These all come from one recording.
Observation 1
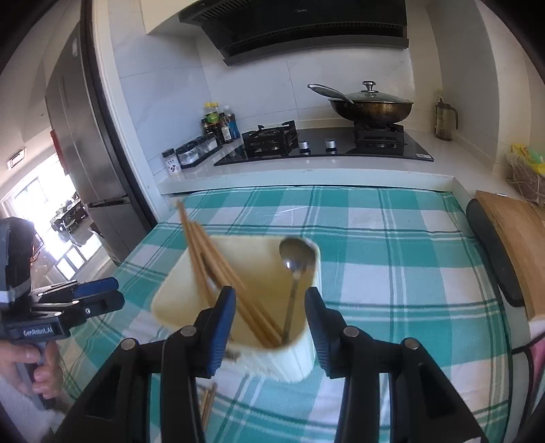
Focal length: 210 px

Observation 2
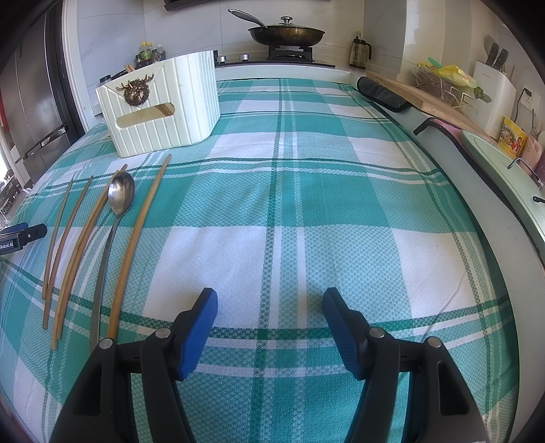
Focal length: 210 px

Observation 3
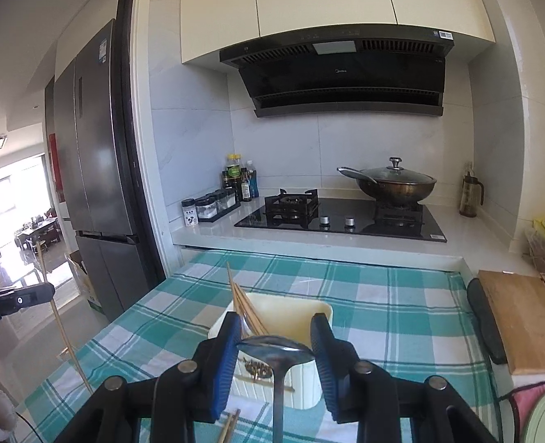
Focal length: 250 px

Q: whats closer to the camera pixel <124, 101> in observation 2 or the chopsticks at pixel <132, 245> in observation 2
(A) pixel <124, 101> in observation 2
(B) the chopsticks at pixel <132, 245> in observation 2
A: (B)
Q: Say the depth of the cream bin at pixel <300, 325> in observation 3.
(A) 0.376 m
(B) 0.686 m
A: (A)
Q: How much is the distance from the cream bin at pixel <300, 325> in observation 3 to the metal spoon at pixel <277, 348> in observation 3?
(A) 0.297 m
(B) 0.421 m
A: (A)
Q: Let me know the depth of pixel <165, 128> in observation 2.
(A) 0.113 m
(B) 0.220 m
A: (B)
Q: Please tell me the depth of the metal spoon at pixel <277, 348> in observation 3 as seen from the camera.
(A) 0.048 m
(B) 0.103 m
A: (B)
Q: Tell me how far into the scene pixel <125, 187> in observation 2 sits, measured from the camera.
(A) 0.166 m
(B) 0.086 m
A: (A)
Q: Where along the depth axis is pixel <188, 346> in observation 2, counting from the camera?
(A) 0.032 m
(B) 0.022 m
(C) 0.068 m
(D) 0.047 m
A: (C)
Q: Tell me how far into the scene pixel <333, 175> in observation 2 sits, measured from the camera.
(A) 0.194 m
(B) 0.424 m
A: (A)
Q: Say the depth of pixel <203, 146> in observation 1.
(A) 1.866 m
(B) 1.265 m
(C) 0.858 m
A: (C)
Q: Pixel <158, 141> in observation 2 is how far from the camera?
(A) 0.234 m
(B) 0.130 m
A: (A)
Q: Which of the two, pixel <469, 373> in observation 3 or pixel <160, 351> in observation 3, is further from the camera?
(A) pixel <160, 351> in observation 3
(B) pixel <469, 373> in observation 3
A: (A)
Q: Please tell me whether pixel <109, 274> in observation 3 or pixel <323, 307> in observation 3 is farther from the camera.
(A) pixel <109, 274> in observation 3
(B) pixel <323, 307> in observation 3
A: (A)
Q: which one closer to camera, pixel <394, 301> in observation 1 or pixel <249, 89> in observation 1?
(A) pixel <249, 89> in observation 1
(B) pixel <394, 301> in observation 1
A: (B)
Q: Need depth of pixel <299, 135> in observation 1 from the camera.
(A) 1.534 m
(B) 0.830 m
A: (B)
